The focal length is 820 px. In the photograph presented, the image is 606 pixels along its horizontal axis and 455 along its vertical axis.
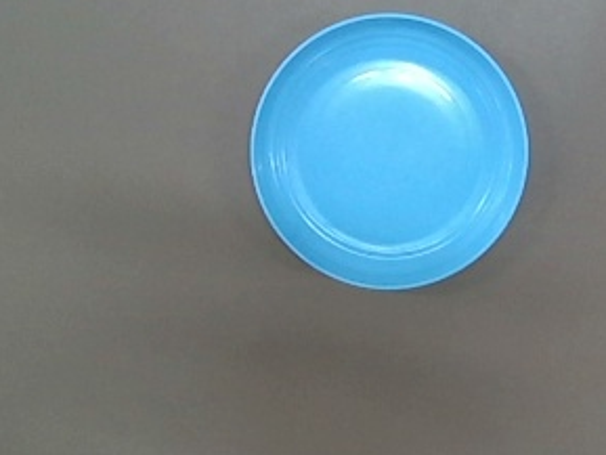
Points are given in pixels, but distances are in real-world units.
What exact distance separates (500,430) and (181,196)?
1.009 feet

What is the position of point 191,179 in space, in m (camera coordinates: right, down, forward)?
(-0.081, -0.036, 0.619)

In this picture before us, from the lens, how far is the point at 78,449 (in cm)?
67.4

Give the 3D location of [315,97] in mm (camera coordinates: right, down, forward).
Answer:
(10, -94, 587)

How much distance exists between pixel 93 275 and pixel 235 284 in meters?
0.108

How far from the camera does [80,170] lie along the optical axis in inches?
24.67

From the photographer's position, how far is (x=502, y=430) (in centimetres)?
63.4

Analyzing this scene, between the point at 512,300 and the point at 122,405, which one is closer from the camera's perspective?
the point at 512,300

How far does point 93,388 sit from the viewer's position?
66.2cm

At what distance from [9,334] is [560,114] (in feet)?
1.485

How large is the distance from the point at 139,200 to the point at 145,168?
2.4cm

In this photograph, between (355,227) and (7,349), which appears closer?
(355,227)

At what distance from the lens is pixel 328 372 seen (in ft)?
2.095

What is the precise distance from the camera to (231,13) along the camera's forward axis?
0.590 meters

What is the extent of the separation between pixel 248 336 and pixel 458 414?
175 mm

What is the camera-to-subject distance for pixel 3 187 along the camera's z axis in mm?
636

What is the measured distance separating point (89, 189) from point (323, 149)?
0.587ft

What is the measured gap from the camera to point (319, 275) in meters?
0.624

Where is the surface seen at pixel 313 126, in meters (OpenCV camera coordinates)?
(0.009, -0.073, 0.592)

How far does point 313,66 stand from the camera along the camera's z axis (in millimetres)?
578
